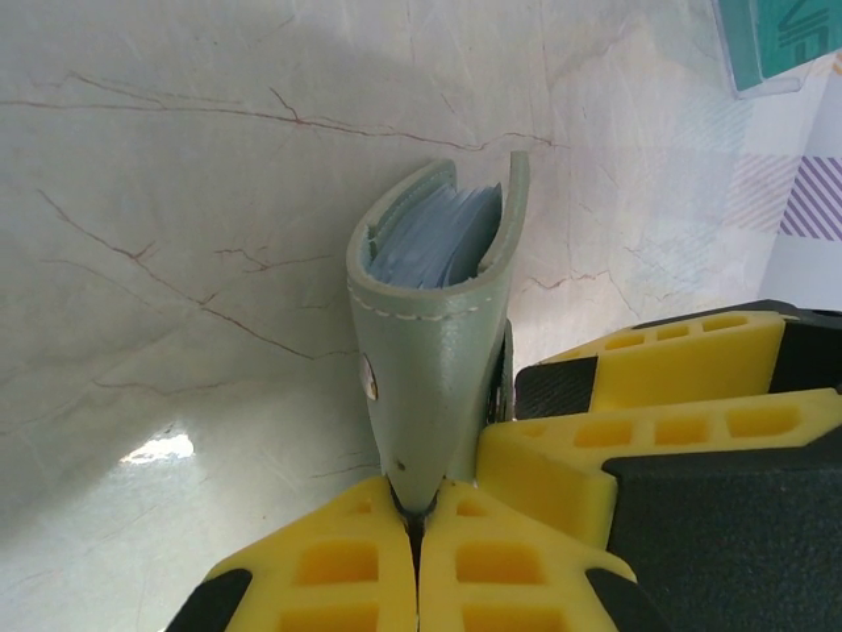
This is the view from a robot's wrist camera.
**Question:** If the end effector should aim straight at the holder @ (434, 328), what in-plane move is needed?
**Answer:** 0.2 cm right; 3.9 cm up

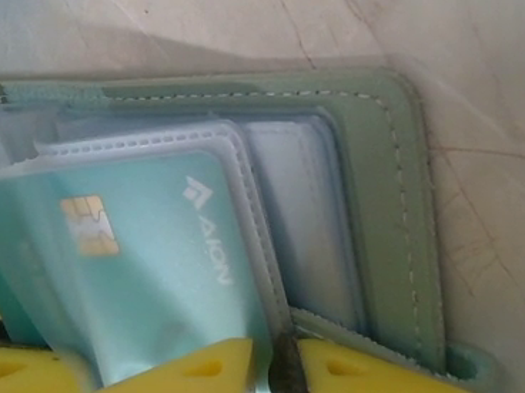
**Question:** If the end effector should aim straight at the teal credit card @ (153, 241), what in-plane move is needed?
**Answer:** 2.0 cm left; 2.0 cm up

